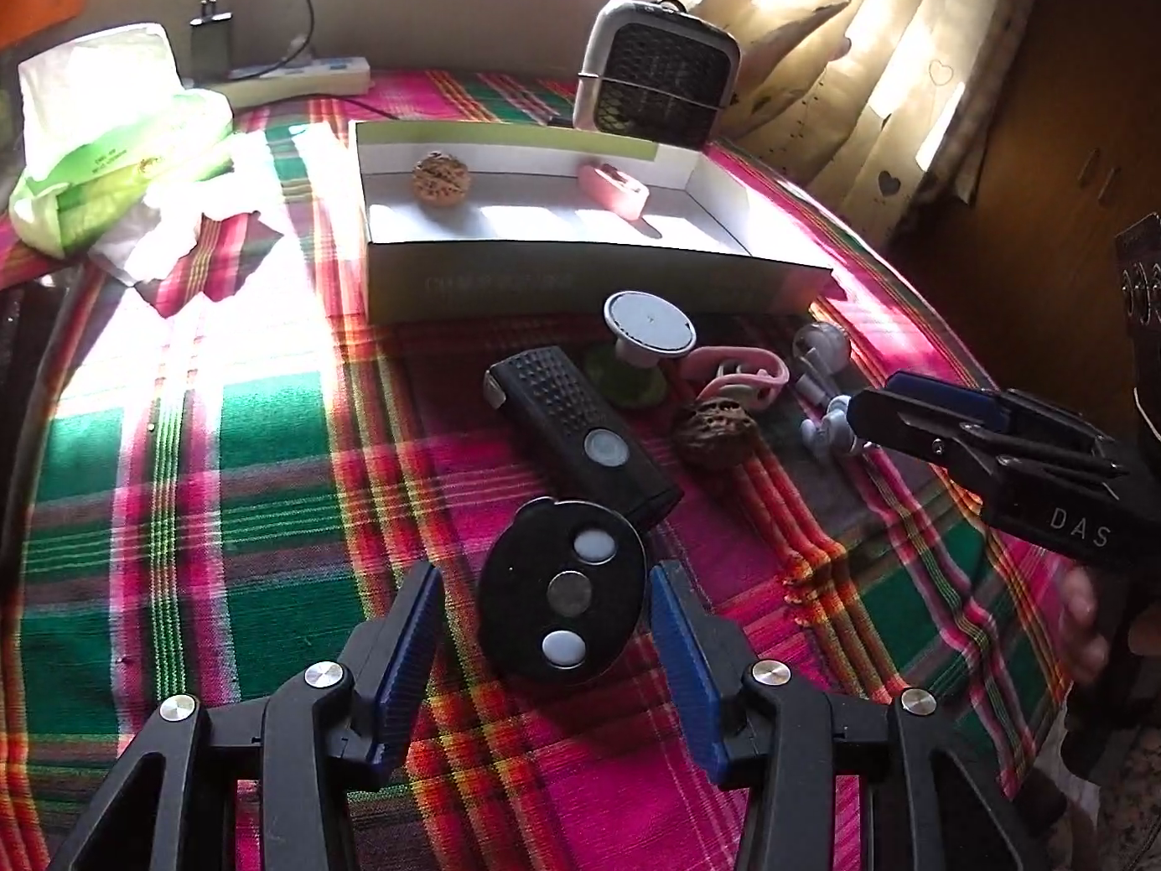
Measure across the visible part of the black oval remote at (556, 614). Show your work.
True size ≈ 4.5 cm
Endpoints: (543, 682), (579, 502)
Apparent size = sqrt((579 - 543)^2 + (682 - 502)^2) = 184 px
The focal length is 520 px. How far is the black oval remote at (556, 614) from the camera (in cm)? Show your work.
Depth = focal length * true size / apparent size = 520 * 4.5 / 184 = 12.7 cm
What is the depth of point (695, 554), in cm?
15.5
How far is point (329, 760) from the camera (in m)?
0.06
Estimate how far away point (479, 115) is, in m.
0.38
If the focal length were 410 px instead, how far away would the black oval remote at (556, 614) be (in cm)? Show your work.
Depth = focal length * true size / apparent size = 410 * 4.5 / 184 = 10.0 cm
